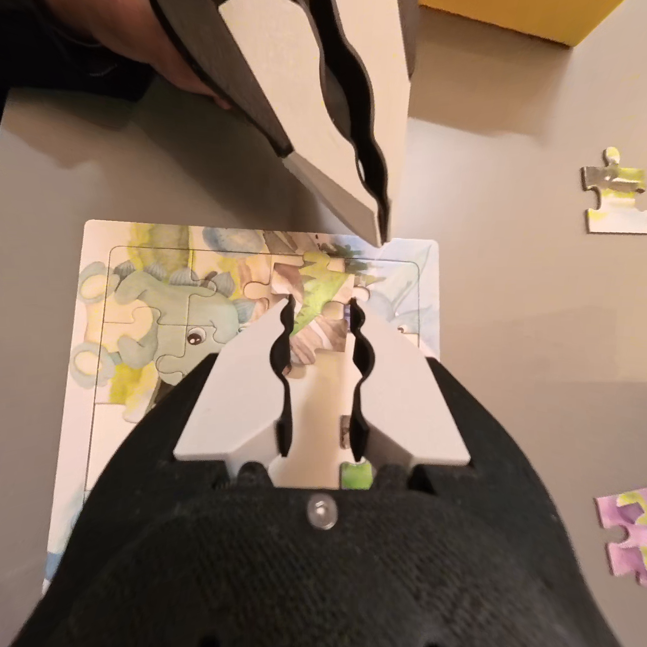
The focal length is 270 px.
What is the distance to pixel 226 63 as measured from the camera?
84 mm

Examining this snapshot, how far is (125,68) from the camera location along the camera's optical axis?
162mm

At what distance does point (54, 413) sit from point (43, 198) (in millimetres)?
126

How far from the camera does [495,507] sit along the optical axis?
54 millimetres

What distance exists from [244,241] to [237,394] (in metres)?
0.12

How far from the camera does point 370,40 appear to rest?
0.10m

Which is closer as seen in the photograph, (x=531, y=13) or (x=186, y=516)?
(x=186, y=516)

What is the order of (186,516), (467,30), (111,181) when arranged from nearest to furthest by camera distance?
(186,516)
(111,181)
(467,30)

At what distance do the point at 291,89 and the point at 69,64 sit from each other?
0.509ft

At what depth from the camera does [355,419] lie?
8.0cm

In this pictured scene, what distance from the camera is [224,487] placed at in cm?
6.2

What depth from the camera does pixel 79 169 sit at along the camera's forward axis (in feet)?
0.54

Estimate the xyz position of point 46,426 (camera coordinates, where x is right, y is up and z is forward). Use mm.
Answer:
(-154, -57, 151)

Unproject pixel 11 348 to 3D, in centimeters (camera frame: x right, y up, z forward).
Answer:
(-17.6, -1.4, 15.3)

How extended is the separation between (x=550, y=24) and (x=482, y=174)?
0.11 m

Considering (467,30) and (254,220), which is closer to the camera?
(254,220)

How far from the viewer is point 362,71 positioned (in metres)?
0.10
